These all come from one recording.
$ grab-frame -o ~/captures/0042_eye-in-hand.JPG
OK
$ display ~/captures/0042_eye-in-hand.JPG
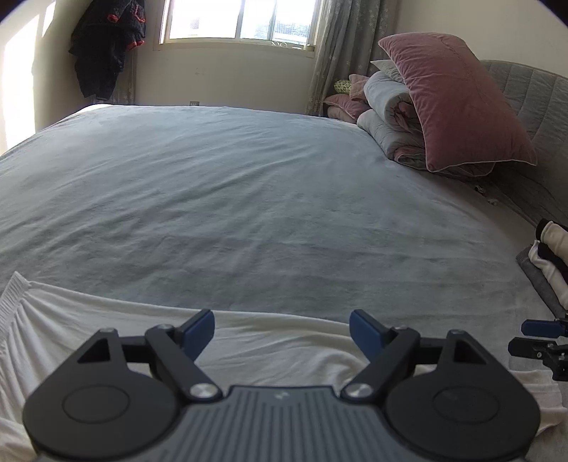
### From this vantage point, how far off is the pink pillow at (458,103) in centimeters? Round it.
57 centimetres.

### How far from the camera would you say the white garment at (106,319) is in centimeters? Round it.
21 centimetres.

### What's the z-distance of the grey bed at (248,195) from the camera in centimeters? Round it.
44 centimetres.

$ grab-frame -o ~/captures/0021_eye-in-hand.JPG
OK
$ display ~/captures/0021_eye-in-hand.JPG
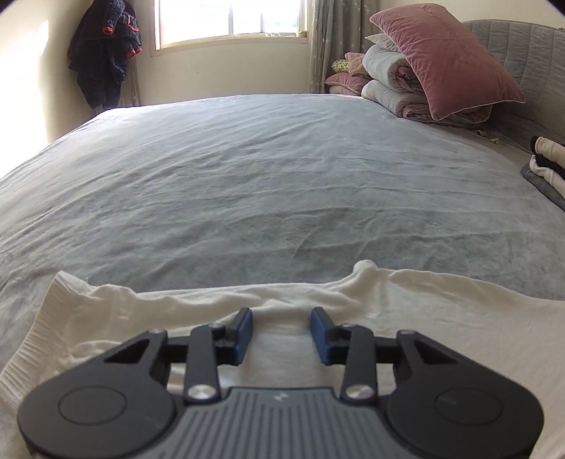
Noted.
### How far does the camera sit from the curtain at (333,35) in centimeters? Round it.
190 centimetres.

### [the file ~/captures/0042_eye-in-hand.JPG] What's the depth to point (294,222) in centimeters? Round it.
39 centimetres.

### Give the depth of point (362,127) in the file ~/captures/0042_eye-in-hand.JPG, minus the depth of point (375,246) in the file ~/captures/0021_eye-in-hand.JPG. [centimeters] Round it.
94 centimetres.

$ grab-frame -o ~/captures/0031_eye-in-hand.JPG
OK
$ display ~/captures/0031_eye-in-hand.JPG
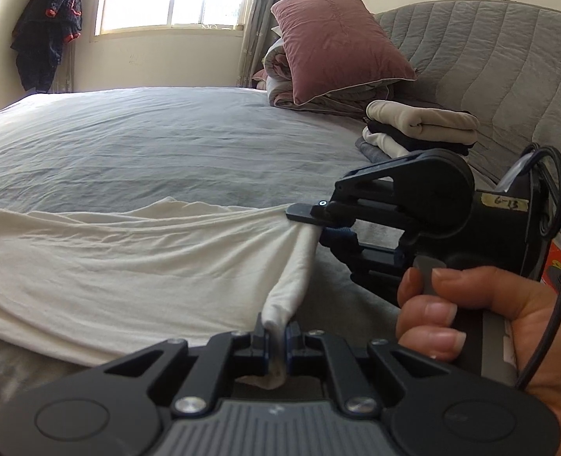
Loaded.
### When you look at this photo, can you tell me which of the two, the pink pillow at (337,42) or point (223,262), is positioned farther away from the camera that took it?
The pink pillow at (337,42).

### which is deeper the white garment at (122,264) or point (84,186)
Point (84,186).

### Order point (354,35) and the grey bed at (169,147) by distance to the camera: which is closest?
The grey bed at (169,147).

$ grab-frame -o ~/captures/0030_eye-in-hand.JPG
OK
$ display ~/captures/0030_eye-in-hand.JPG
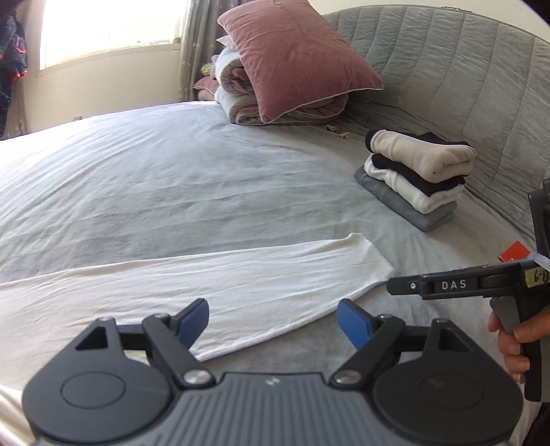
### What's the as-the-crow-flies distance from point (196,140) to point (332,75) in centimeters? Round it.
45 centimetres.

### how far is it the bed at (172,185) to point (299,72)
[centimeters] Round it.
53 centimetres.

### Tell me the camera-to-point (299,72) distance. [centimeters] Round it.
64 centimetres.

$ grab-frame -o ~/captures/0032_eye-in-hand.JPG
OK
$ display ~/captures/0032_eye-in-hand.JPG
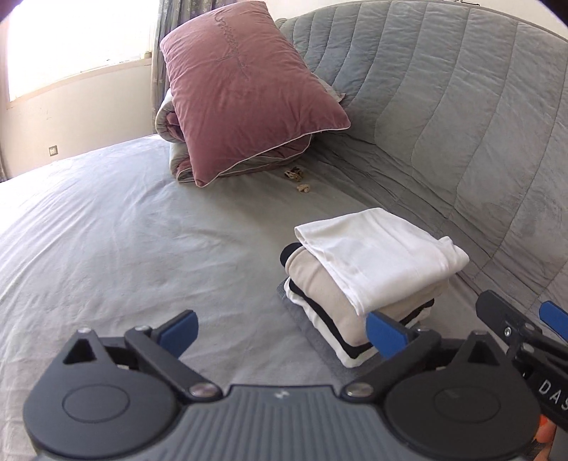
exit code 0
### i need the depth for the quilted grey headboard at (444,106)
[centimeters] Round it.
46 centimetres.

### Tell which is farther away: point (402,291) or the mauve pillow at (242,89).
The mauve pillow at (242,89).

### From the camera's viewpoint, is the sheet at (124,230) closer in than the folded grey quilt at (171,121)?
Yep.

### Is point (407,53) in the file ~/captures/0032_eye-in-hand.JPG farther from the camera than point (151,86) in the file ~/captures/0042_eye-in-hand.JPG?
Nope.

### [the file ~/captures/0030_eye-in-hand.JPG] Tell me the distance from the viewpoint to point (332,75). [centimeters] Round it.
64 centimetres.

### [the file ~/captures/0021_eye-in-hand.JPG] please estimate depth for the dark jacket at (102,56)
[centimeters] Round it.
145 centimetres.

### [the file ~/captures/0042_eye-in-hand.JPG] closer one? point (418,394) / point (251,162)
Point (418,394).

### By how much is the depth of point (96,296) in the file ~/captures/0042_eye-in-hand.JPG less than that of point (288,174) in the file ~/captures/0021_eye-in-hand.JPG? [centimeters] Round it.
15 centimetres.

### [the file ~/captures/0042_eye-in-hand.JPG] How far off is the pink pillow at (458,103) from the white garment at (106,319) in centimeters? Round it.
93 centimetres.

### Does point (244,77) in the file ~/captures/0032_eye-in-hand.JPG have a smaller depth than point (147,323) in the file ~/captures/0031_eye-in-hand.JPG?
Nope.

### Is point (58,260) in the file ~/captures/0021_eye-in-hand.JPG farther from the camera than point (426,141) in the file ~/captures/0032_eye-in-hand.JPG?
Nope.

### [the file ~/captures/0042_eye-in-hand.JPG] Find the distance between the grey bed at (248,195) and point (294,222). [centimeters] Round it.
10 centimetres.

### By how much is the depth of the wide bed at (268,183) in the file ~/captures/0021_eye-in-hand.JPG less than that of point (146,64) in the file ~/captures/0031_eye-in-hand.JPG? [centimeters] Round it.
177 centimetres.

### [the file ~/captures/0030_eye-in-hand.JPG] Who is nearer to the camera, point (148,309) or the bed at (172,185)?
Point (148,309).

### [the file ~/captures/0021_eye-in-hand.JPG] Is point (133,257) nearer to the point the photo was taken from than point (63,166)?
Yep.

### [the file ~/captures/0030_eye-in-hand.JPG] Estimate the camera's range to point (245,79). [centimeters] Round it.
79 centimetres.

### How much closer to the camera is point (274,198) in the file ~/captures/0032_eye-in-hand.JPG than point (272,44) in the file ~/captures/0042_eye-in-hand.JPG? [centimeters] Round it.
109 centimetres.

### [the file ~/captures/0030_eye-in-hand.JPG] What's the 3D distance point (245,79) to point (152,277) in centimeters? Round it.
82 centimetres.

